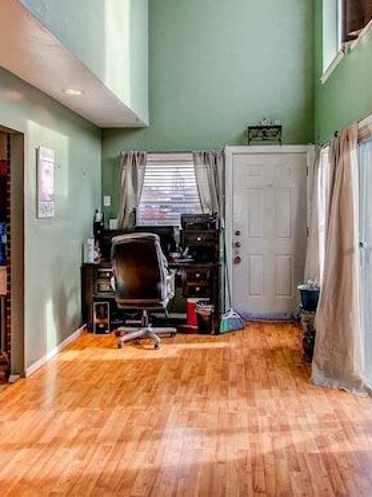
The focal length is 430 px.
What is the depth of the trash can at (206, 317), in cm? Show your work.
Endpoints: (204, 301), (204, 334)
True size ~ 36.0 cm
Size in the image = 334 - 301 = 33 px
Distance from the camera = focal length * true size / size in the image = 430 * 36.0 / 33 = 469.1 cm
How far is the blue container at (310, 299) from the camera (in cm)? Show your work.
Endpoints: (308, 284), (308, 312)
True size ~ 26.6 cm
Size in the image = 312 - 284 = 28 px
Distance from the camera = focal length * true size / size in the image = 430 * 26.6 / 28 = 408.5 cm
